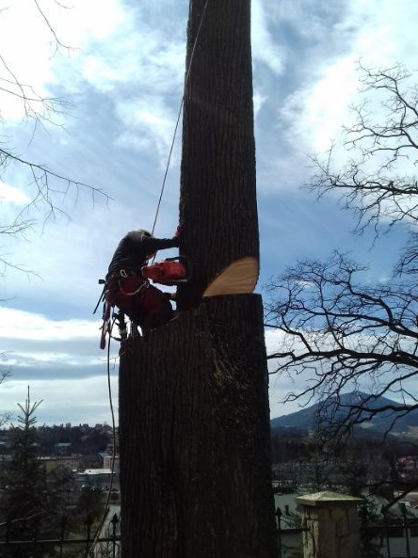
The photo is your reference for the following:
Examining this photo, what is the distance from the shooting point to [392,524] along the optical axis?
5.67 meters

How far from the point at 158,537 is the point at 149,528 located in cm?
6

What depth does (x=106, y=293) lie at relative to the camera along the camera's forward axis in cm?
343

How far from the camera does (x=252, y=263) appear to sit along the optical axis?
276cm

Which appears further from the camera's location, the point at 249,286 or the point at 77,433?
the point at 77,433

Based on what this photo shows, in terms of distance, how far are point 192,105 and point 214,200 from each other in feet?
2.03

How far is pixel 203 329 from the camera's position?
2.50m

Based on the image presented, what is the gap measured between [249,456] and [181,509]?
356 mm

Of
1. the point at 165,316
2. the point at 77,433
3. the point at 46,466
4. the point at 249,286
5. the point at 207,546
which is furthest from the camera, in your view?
the point at 77,433

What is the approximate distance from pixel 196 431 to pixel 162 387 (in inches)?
9.8

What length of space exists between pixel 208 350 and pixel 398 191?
7010 mm

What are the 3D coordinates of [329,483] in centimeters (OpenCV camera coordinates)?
(307, 522, 1398)

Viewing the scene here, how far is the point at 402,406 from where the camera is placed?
8.49 metres

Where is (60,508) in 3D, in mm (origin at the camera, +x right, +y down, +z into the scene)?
(-3944, 6111, 14611)

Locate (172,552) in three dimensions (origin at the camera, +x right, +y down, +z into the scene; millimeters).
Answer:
(-147, 1108, 2217)

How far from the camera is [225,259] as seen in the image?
107 inches

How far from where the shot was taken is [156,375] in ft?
8.05

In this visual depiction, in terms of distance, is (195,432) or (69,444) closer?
(195,432)

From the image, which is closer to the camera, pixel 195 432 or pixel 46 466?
pixel 195 432

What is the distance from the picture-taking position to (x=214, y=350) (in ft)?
8.09

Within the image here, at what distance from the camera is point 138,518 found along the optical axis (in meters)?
2.34

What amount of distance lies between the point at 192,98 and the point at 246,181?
0.59 metres

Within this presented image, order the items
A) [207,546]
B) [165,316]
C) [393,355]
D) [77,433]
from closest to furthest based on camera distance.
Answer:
[207,546], [165,316], [393,355], [77,433]
